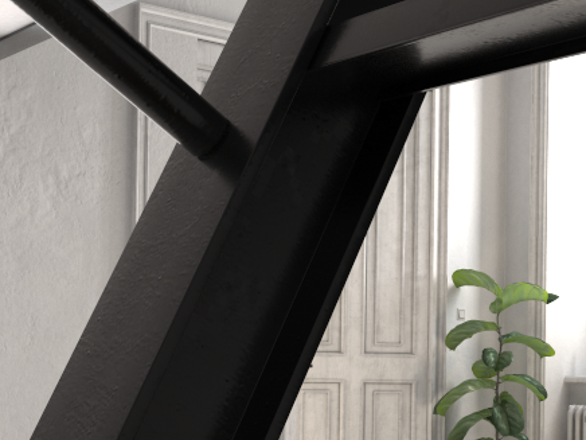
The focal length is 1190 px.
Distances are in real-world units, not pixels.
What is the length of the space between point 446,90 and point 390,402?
2087 mm

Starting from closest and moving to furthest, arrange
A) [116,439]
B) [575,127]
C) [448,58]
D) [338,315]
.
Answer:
[116,439], [448,58], [338,315], [575,127]

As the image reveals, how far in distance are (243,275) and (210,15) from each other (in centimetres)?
644

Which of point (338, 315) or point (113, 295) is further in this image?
point (338, 315)

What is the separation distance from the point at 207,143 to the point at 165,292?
84mm

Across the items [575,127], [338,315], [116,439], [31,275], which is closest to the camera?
[116,439]

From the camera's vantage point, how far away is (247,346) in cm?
58

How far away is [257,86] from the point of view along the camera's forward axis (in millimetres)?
595

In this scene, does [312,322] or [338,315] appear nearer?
[312,322]

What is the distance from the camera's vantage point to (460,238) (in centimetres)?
803

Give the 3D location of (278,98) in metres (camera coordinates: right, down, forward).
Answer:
(-0.01, -0.06, 0.57)

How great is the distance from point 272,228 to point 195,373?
0.09 m

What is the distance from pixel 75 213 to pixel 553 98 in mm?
3542

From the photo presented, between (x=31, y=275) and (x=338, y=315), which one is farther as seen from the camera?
(x=338, y=315)

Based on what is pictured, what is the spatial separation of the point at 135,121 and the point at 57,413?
6.01 meters

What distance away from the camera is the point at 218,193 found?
22.1 inches

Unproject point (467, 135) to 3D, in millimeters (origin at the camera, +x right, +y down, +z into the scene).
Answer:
(1170, -562, 8139)

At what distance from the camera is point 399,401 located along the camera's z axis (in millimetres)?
7703

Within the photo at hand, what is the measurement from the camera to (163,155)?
6616mm

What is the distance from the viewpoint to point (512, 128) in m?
8.35

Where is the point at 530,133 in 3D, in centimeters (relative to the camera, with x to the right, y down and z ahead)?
(161, -58, 822)

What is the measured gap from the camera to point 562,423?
26.2 ft

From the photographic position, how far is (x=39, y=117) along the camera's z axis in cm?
617
